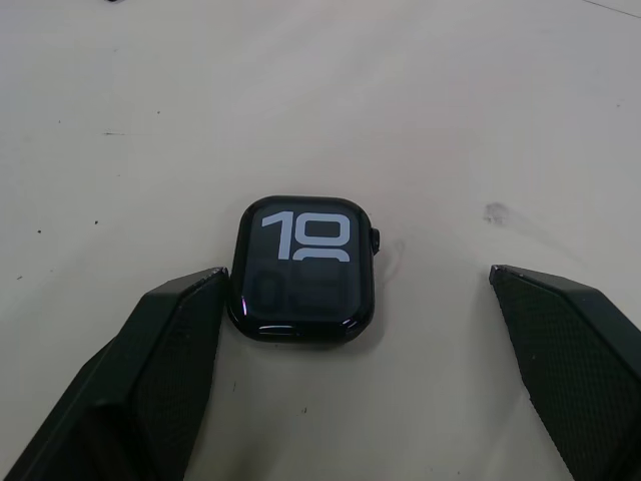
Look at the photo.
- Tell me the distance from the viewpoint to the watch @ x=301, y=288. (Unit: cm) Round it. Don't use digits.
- Nine centimetres
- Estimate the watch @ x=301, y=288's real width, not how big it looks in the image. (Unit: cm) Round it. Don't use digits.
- Three centimetres
